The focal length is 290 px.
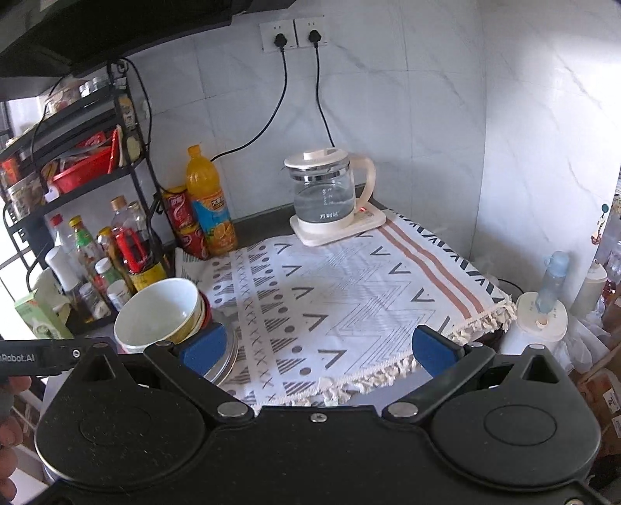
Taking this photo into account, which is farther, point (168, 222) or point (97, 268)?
point (168, 222)

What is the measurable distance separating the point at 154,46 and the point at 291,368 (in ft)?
2.418

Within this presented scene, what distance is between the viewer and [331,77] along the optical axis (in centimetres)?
65.0

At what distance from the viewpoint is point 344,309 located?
0.502 meters

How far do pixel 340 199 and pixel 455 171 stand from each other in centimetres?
57.4

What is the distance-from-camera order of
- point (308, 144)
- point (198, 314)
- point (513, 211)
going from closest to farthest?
point (198, 314), point (308, 144), point (513, 211)

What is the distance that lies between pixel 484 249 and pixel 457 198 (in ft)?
0.960

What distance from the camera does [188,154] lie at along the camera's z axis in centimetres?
62.5

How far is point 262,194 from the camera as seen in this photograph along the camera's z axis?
2.468 feet

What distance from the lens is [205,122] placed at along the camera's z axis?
604 millimetres

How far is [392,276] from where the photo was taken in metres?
0.548

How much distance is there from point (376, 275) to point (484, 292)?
0.708ft

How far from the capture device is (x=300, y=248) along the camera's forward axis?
2.216 feet

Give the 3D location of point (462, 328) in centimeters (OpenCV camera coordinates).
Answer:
(23.9, 11.5, 42.9)

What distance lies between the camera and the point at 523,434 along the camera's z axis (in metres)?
0.040

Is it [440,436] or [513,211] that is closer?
[440,436]

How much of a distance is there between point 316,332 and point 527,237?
917 mm

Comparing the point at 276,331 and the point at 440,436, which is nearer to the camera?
the point at 440,436

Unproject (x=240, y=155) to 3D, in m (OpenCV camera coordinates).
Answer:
(-0.196, -0.261, 0.678)

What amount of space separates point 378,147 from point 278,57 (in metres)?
0.387

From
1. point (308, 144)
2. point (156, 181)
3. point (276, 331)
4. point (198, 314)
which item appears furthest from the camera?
point (308, 144)

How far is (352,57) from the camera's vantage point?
636mm

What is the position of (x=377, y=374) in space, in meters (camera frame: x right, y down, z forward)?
(0.088, 0.170, 0.399)
